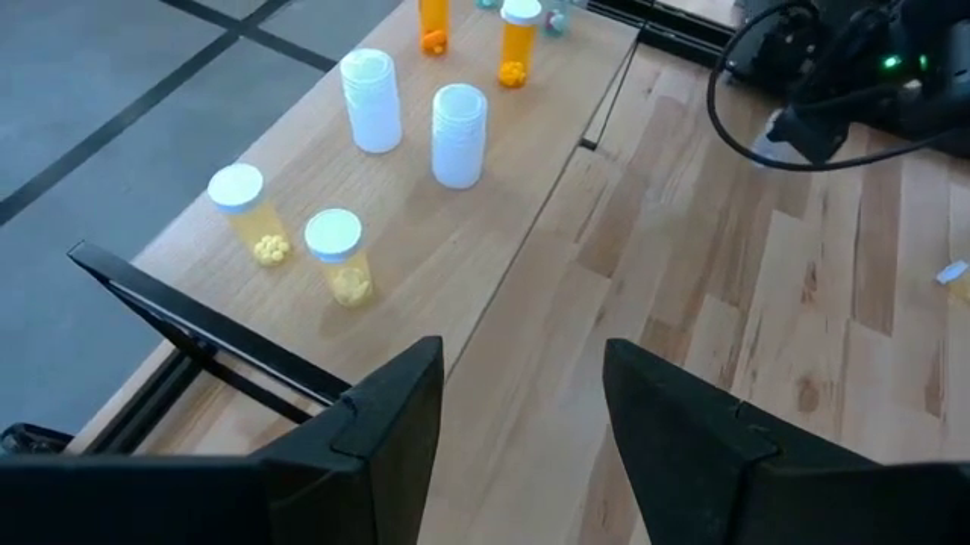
Prompt: pointing line of jaws within 5 cm of the white cap @ 335,229
Response: Nope

Prompt: How far forward, along the gripper's axis, is the white cap @ 335,229 from the tips of the jaws?
Response: 12.9 cm

Prompt: What is the depth value of the orange-yellow bottle @ 517,46?
Response: 35.5 cm

